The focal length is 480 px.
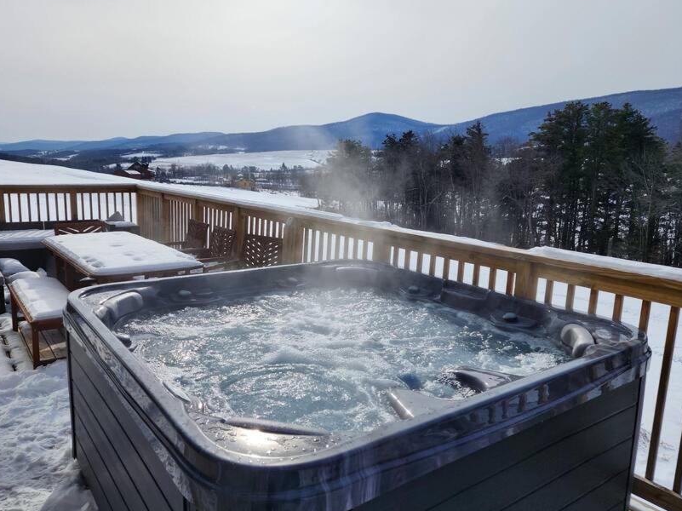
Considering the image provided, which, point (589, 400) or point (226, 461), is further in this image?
point (589, 400)

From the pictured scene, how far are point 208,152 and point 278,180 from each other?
5677mm

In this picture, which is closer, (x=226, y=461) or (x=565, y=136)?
(x=226, y=461)

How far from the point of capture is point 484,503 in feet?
4.09

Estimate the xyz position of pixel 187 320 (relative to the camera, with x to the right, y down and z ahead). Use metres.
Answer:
(-0.80, 0.34, 2.48)

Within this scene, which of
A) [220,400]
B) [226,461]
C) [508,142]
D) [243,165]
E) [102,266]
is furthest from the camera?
[243,165]

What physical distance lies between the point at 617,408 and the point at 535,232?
24096 mm

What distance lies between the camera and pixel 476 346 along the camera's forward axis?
7.57ft

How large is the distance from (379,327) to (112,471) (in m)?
1.45

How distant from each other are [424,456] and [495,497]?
383 mm

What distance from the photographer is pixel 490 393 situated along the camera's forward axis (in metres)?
1.21

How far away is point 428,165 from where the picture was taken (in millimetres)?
27267

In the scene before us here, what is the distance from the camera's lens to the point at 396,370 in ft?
6.82

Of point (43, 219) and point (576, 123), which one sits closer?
point (43, 219)

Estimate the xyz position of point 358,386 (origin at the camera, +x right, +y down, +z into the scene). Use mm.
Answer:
(70, 521, 1929)

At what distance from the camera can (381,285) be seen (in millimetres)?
3068

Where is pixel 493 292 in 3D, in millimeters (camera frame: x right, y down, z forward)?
(780, 189, 2497)

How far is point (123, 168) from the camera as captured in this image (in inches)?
744

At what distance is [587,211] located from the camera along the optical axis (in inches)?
871

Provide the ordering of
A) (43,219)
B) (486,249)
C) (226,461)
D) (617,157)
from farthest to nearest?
(617,157) → (43,219) → (486,249) → (226,461)

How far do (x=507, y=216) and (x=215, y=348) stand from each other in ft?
81.1

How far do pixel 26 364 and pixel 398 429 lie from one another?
2810mm

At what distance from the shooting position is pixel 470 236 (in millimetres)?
25534
